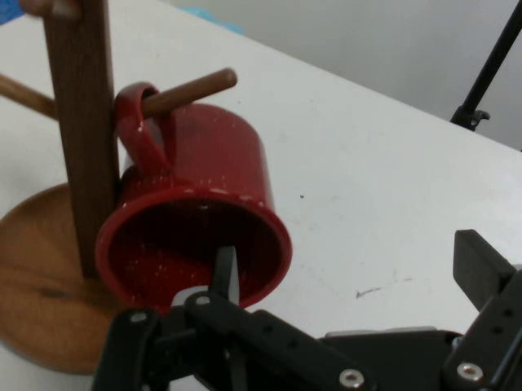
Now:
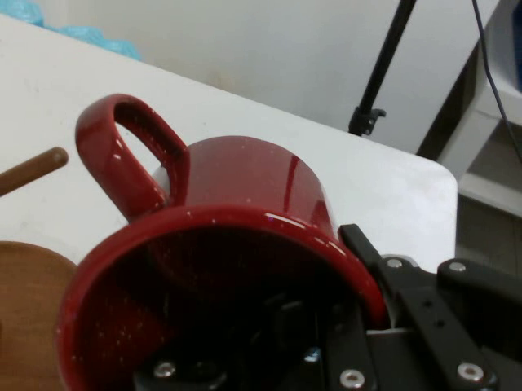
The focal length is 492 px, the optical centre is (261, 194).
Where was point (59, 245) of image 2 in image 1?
hidden
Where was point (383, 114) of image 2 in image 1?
[487, 117]
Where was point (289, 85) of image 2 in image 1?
[381, 86]
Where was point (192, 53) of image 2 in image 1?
[288, 47]
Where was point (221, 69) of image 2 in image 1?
[314, 65]
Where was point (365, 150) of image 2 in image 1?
[475, 143]
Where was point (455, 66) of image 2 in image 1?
out of view
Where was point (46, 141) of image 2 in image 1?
hidden
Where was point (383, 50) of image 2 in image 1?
[497, 48]
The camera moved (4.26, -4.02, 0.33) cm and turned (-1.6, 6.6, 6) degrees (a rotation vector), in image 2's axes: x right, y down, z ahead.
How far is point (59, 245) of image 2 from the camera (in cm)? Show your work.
In image 1: hidden, so can't triangulate
Estimated depth ~ 38.5 cm
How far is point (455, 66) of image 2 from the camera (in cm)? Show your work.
In image 1: out of view, so can't triangulate
Estimated depth ~ 88.5 cm
